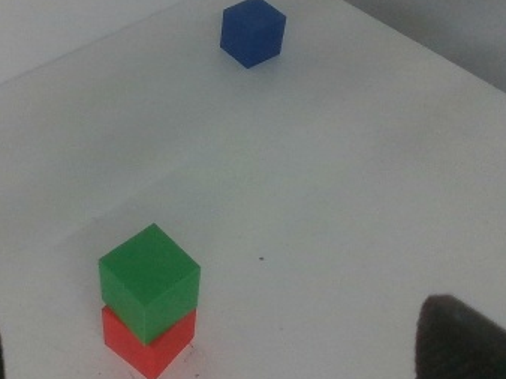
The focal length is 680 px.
More than 3.2 centimetres wide: is that true of the blue cube at 252,29?
Yes
What width must the gripper clear to close on the green cube at 148,270? Roughly is fine. Don't use digits.
Seven centimetres
Does the blue cube at 252,29 or the green cube at 148,270 sit farther from the camera?
The blue cube
how far away is the blue cube at 252,29 from the green cube at 148,270
Roughly is fine. Don't use digits.
Thirty-seven centimetres
